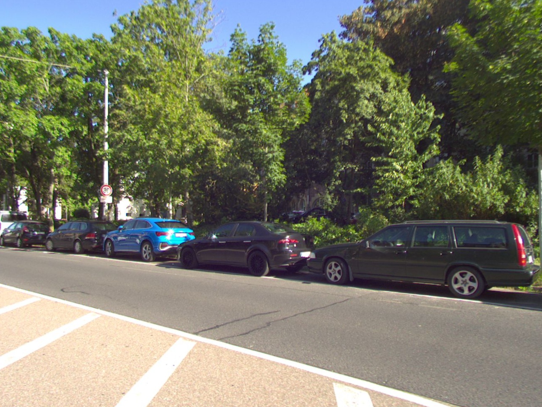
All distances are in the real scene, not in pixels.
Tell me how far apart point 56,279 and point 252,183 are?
53.2 feet

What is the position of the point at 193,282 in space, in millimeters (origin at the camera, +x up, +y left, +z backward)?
(-1999, 2050, -10839)

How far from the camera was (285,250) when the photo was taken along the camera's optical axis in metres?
10.5

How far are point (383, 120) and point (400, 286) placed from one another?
9422 millimetres

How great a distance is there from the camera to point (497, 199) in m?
13.4

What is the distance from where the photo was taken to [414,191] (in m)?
14.6

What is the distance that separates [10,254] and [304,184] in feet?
51.9

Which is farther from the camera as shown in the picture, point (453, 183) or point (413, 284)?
point (453, 183)

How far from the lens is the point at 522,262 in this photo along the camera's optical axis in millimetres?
7530

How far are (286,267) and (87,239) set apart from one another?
10.6 metres

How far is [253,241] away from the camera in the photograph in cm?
1111

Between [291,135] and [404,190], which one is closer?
[291,135]

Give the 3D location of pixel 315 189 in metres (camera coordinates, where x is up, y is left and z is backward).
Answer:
(0.72, -2.37, -23.06)

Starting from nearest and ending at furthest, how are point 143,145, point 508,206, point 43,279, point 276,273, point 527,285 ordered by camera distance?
point 527,285, point 276,273, point 43,279, point 508,206, point 143,145

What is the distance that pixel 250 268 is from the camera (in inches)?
430

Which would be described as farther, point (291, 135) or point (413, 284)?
point (291, 135)

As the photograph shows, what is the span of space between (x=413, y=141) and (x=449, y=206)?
3.15 meters

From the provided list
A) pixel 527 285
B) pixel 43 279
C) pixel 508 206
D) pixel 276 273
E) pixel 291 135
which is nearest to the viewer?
pixel 527 285

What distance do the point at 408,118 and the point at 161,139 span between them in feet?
34.0

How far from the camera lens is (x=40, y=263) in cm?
1604

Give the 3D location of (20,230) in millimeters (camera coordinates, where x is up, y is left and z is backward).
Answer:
(-1419, 13685, -22028)

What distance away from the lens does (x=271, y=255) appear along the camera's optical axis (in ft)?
34.5

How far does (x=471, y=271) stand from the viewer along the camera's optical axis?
25.8ft
